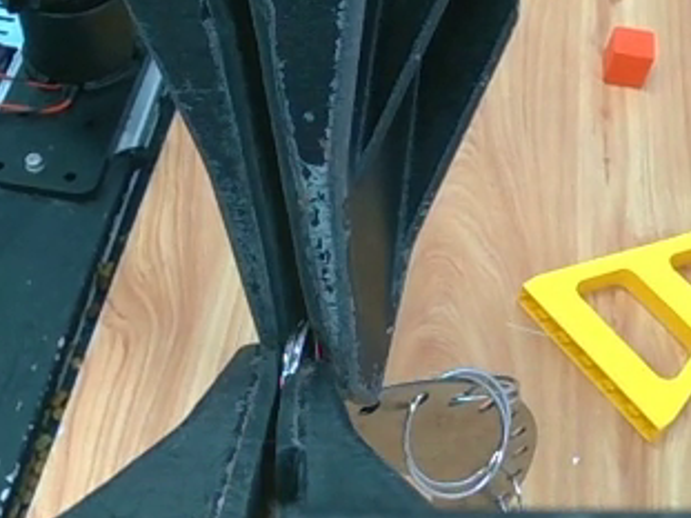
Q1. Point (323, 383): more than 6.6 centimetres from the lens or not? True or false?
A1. True

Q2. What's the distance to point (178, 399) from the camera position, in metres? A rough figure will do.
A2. 0.45 metres

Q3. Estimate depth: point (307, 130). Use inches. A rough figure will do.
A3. 5 inches

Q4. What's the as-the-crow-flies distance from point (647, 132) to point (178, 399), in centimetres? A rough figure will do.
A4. 32 centimetres

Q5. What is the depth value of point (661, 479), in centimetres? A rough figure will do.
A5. 44 centimetres

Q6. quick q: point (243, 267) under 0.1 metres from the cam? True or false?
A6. False

